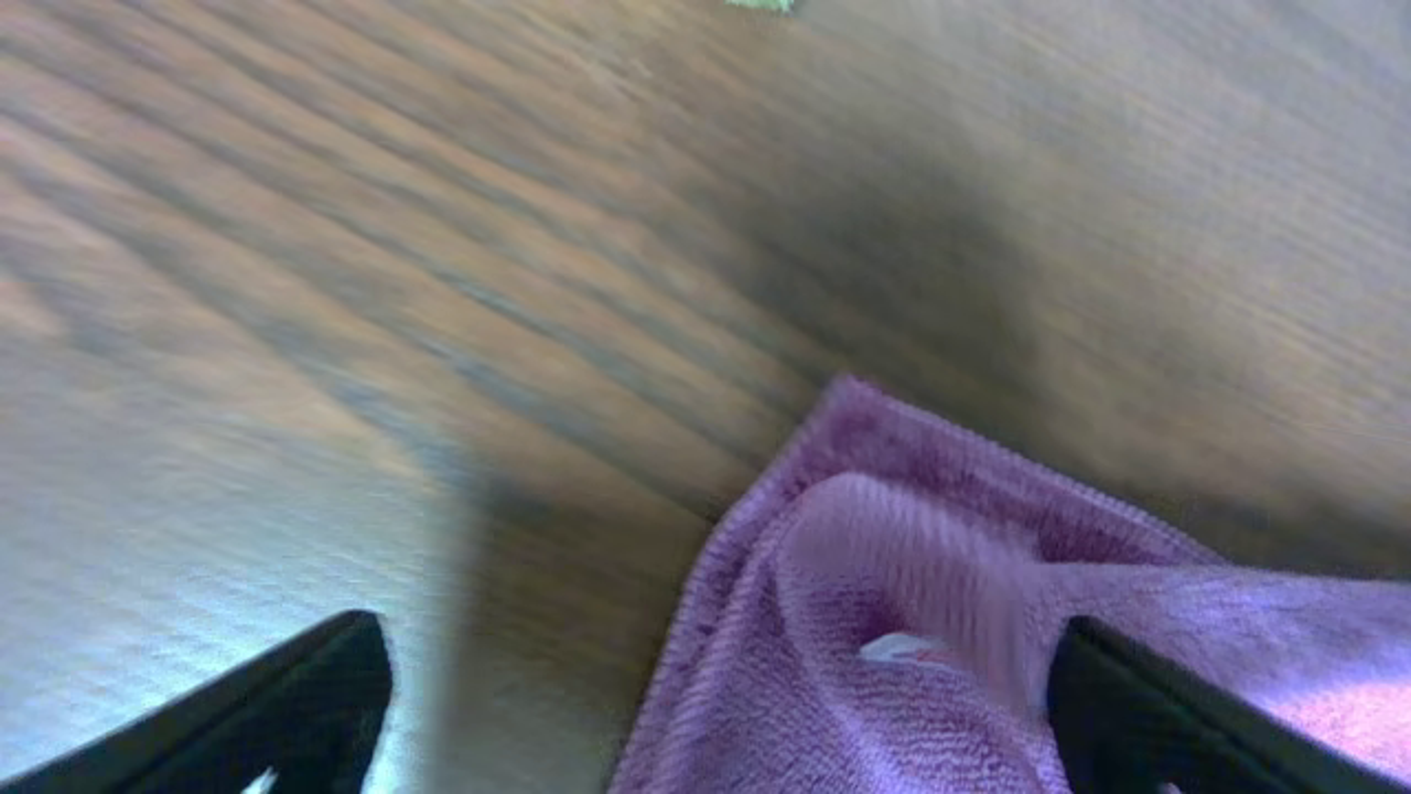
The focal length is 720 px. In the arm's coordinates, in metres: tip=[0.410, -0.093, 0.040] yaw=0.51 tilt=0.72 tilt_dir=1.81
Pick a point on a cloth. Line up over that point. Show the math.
Cloth: at (905, 530)
Spot straight below the gripper: (650, 625)
Offset right in the picture: about 0.051 m
Offset up in the picture: about 0.019 m
Picture right, in the arm's axes = (cos(yaw), sin(yaw)) = (cos(0.51), sin(0.51)) = (0.873, 0.488)
Picture up, in the arm's axes = (-sin(yaw), cos(yaw)) = (-0.488, 0.873)
Move = offset right * picture right + offset up * picture up = 0.051 * (0.873, 0.488) + 0.019 * (-0.488, 0.873) = (0.035, 0.041) m
New position = tip + move = (0.410, -0.093) + (0.035, 0.041) = (0.445, -0.052) m
Length of the move = sqrt(0.035^2 + 0.041^2) = 0.054 m
Lined up before the move (within 0.02 m)? 0.054 >= 0.02, so no
